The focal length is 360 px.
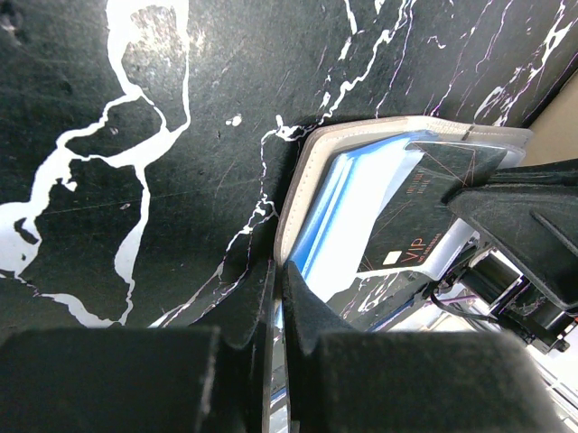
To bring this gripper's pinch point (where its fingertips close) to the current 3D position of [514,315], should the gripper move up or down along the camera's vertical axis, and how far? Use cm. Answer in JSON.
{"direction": "down", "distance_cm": 10.4}

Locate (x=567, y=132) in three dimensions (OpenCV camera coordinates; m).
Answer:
(0.198, -0.060, 0.243)

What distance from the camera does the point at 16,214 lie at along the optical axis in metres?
0.072

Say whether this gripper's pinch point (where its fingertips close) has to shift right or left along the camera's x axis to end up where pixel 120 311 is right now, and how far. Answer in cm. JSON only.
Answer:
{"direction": "left", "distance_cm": 5.0}

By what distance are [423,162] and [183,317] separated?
0.120 m

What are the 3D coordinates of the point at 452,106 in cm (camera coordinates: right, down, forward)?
(8.0, -5.3, 16.5)

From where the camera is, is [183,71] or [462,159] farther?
[462,159]

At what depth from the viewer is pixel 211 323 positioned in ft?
0.263

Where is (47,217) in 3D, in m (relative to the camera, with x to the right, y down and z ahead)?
(-0.051, 0.000, 0.076)

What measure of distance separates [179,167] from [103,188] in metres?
0.019

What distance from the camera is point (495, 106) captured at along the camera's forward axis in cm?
20.0

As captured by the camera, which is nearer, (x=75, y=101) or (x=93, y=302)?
(x=75, y=101)

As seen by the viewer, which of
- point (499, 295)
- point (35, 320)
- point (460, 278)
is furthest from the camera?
point (460, 278)

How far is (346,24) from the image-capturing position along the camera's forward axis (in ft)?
0.307

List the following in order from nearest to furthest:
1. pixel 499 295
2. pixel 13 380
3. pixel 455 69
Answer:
pixel 13 380 → pixel 455 69 → pixel 499 295

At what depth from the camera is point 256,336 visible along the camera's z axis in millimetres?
70

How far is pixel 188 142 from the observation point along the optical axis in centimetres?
8.7

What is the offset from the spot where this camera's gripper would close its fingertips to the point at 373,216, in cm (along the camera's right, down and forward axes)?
(4.3, -2.0, 1.2)

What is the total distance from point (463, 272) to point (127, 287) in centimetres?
50.8

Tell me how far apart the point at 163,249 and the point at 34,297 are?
34mm

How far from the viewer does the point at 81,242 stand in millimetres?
86

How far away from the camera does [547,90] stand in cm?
24.3

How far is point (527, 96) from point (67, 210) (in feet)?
0.863

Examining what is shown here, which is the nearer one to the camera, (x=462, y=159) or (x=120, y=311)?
(x=120, y=311)

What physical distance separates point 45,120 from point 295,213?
7.9 centimetres

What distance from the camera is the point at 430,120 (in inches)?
5.90

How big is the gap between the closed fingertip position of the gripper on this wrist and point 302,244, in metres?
0.019
